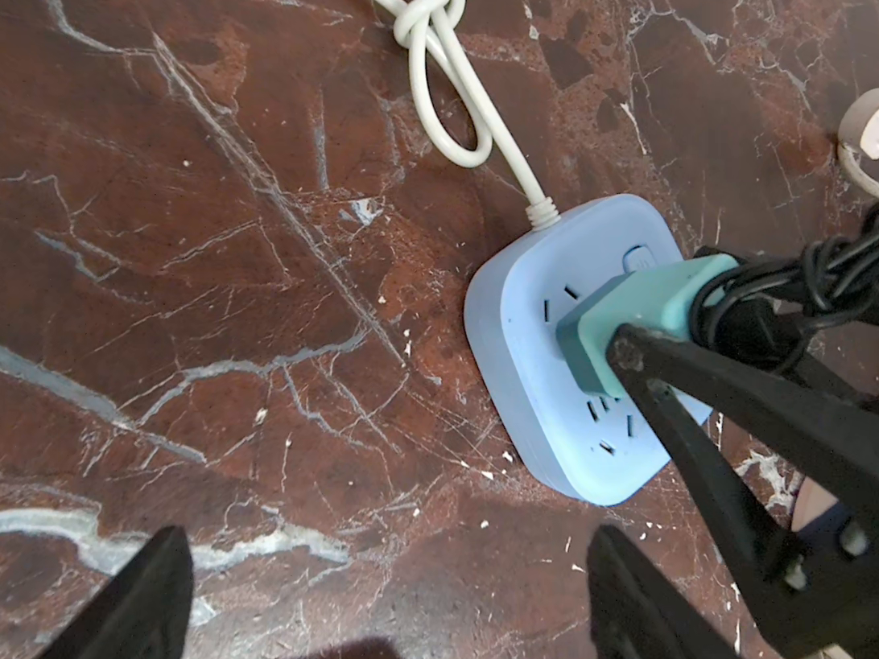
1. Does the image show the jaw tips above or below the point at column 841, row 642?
above
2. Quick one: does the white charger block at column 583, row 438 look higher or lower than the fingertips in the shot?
higher
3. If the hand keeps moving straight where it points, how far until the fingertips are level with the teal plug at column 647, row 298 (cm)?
7.3 centimeters
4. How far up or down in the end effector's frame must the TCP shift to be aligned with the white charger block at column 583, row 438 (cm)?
5.9 centimeters down
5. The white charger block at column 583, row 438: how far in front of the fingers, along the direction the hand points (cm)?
8.5 centimeters
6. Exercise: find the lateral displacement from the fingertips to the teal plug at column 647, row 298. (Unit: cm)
7.6 centimeters right
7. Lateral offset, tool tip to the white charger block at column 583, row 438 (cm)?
7.1 centimeters right
